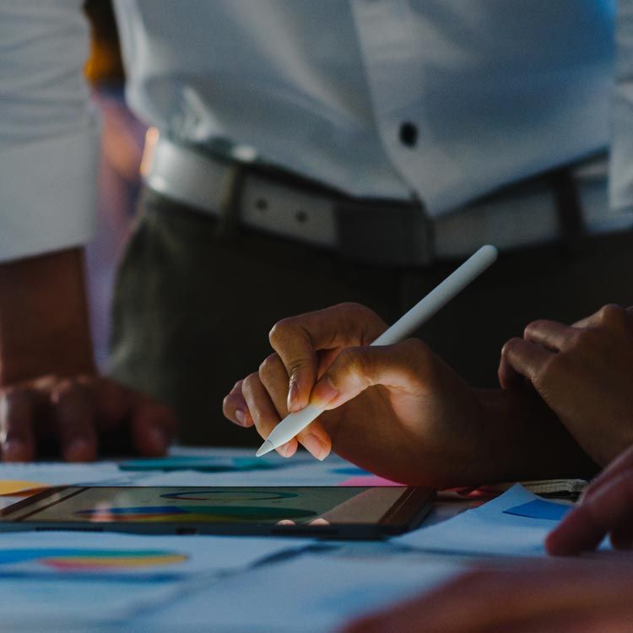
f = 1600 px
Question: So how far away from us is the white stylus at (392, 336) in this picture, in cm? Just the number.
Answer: 78.0

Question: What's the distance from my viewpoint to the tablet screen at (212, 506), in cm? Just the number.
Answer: 71.0

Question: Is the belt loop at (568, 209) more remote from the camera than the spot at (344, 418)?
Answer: yes

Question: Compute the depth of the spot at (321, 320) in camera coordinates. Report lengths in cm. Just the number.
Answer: 80.8

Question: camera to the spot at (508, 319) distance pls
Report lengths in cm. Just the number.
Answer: 114.8

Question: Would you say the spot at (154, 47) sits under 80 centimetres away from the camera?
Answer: no

